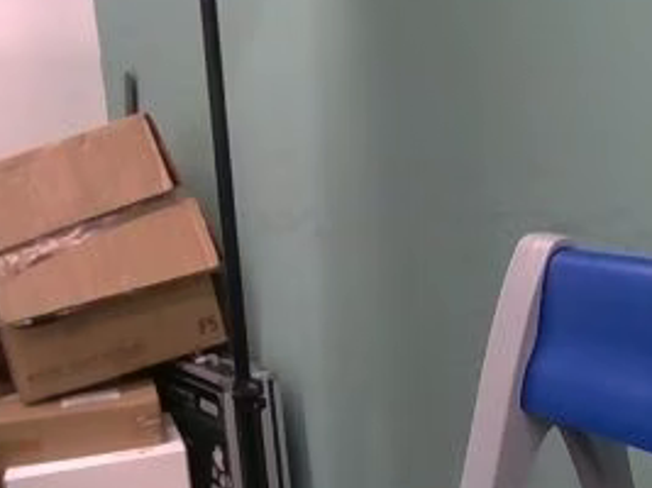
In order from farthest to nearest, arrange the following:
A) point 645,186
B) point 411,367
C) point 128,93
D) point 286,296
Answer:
point 128,93, point 286,296, point 411,367, point 645,186

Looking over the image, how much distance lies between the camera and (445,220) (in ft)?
3.986

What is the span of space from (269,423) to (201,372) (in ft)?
0.518

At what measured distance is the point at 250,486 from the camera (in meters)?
1.317

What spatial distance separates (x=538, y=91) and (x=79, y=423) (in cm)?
106.4

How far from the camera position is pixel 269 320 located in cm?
178.1

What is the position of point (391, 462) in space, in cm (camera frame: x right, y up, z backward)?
(10.0, -33.0, -143.5)

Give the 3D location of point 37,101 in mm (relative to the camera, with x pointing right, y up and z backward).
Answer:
(-761, 376, -2615)

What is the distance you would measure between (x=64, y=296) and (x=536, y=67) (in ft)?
3.321

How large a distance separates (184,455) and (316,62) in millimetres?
732

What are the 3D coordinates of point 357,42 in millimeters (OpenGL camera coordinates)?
(46, 280, -1360)

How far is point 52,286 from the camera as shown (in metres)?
1.712

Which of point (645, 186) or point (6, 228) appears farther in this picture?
point (6, 228)

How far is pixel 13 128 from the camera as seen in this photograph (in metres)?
2.593

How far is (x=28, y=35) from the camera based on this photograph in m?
2.597

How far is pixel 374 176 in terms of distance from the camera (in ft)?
4.479

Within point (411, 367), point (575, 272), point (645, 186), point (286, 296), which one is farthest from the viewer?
point (286, 296)

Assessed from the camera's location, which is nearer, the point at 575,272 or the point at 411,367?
the point at 575,272

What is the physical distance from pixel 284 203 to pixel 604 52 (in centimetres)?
81.2

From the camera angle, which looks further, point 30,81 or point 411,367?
point 30,81

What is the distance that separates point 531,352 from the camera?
397mm

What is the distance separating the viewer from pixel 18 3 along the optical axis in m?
2.586

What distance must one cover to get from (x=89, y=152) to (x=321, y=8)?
57.0cm
